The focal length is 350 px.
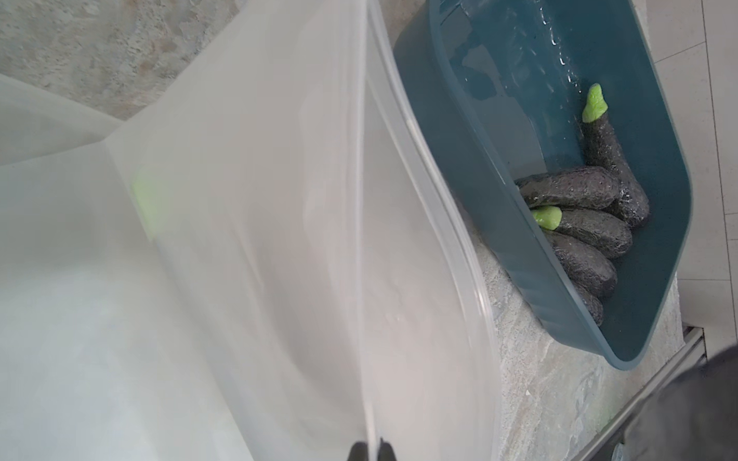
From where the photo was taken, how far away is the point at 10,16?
166 millimetres

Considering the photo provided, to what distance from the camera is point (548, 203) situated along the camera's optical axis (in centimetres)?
33.6

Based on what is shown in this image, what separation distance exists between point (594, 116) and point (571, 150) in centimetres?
4.0

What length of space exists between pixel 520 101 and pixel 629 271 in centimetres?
20.6

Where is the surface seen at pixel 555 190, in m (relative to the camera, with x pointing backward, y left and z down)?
(-0.333, -0.179, -0.034)

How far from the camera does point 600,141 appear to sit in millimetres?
384

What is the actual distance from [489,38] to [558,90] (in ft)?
0.36

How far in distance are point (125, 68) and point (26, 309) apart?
117 mm

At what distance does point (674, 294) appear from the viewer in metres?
0.53

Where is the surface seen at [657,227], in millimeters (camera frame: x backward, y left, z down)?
(-383, -322, -1)

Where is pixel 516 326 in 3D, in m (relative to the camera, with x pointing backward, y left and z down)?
(-0.327, -0.142, 0.088)

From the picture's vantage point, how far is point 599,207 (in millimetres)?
365

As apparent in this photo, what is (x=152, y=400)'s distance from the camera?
176 mm

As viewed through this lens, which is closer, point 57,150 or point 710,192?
point 57,150

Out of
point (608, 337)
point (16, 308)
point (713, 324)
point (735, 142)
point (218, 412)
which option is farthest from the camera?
point (713, 324)

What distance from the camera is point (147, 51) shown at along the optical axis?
0.629 feet

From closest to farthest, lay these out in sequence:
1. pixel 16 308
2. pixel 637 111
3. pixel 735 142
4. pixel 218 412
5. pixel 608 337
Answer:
pixel 16 308 → pixel 218 412 → pixel 608 337 → pixel 637 111 → pixel 735 142

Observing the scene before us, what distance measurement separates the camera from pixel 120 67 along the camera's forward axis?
0.18m

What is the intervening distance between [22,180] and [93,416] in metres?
0.11

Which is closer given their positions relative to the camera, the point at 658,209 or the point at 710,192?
the point at 658,209

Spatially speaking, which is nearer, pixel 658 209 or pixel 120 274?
pixel 120 274

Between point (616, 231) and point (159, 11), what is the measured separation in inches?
16.55

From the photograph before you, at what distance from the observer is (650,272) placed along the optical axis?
35.1 cm
